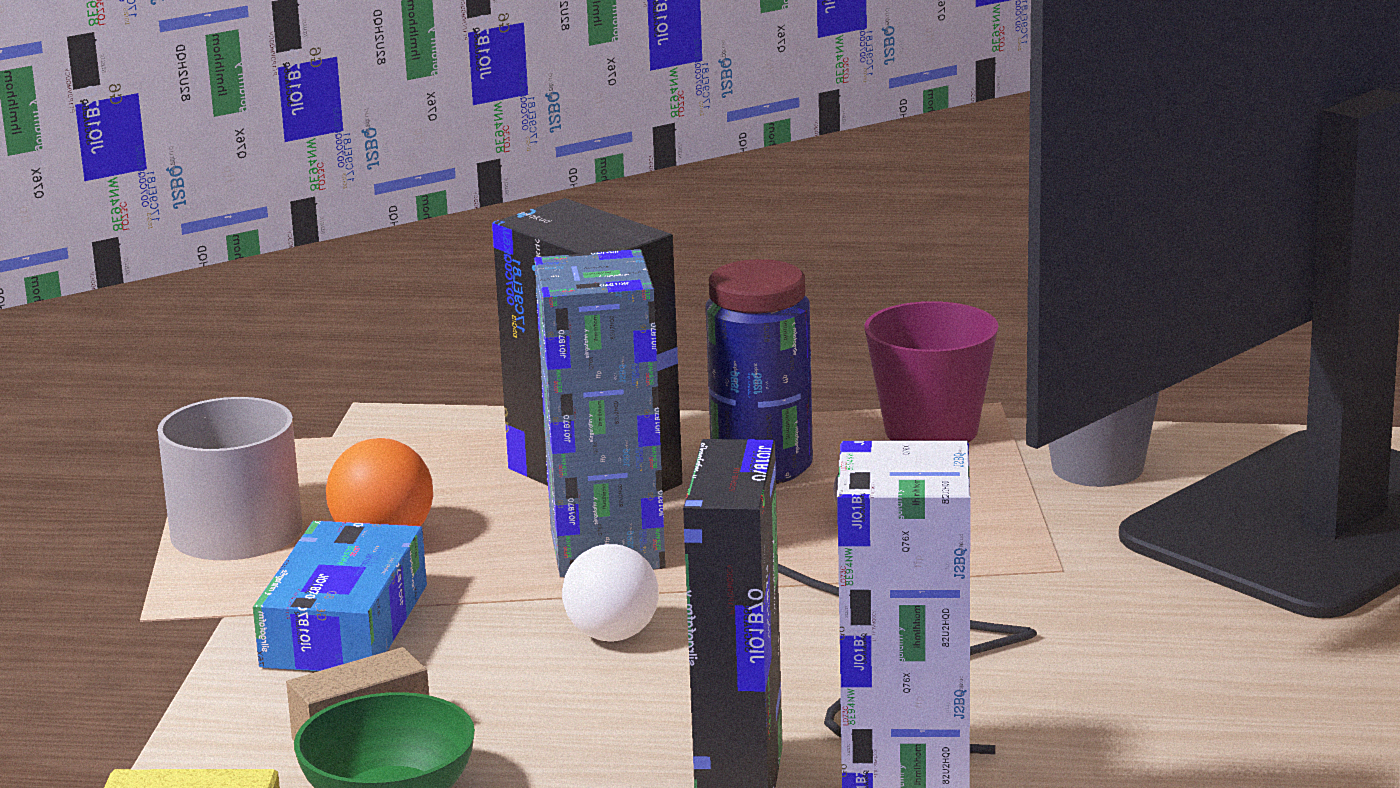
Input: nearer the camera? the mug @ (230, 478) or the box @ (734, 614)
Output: Closer: the box
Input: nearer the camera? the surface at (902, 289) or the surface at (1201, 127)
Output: Closer: the surface at (1201, 127)
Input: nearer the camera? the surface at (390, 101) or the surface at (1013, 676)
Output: Closer: the surface at (1013, 676)
